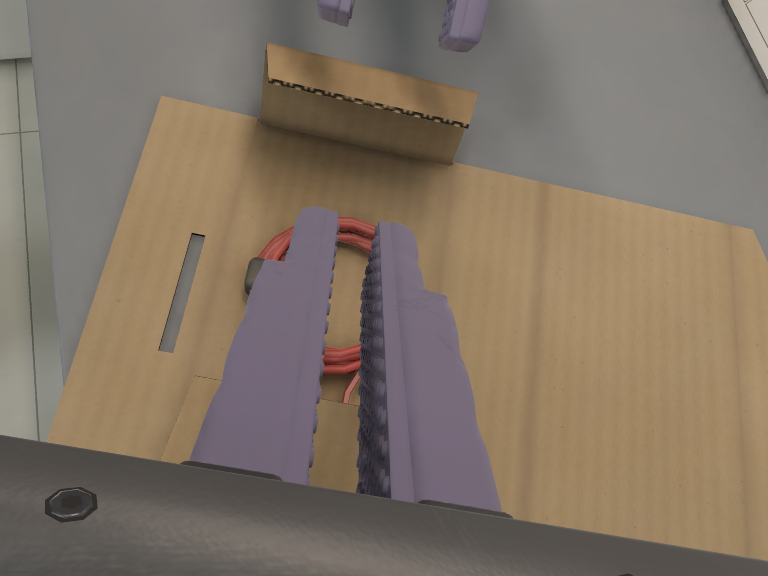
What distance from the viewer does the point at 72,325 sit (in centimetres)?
28.3

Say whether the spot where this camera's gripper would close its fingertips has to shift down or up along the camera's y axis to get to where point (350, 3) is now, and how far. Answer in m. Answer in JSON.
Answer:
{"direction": "up", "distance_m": 0.082}

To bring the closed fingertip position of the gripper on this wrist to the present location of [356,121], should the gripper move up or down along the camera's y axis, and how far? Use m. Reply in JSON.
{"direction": "up", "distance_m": 0.066}

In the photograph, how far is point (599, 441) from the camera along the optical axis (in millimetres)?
301

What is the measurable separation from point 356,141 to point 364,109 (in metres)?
0.02

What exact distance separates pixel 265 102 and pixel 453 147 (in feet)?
0.29

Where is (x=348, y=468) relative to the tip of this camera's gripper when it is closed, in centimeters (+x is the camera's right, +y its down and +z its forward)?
(-0.2, 6.9, 2.0)

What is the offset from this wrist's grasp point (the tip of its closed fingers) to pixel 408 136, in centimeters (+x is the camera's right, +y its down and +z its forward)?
(2.1, -6.0, 12.0)

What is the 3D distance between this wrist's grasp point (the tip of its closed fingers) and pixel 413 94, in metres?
0.10

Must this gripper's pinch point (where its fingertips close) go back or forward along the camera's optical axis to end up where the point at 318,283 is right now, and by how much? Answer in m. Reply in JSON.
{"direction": "back", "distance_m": 0.053}

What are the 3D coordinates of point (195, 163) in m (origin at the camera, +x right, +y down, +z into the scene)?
(-0.085, -0.056, 0.317)

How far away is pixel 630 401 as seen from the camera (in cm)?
31.1

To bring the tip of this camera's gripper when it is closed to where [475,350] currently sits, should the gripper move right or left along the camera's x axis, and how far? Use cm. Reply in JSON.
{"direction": "right", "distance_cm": 5.0}

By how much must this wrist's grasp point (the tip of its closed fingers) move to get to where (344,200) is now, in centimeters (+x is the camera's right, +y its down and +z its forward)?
(-0.8, -3.0, 11.5)

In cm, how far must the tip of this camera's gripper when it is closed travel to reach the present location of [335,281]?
10.1

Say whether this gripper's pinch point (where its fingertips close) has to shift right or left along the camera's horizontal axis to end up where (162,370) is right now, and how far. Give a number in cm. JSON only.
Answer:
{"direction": "left", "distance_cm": 7.8}

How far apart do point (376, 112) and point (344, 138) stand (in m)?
0.02

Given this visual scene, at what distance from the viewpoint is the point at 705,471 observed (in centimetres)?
30.5

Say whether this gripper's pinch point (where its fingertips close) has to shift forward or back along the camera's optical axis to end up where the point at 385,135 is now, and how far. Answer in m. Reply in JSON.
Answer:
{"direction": "forward", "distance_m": 0.121}

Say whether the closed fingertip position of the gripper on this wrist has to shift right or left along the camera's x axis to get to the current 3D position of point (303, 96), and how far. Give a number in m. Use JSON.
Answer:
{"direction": "left", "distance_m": 0.026}
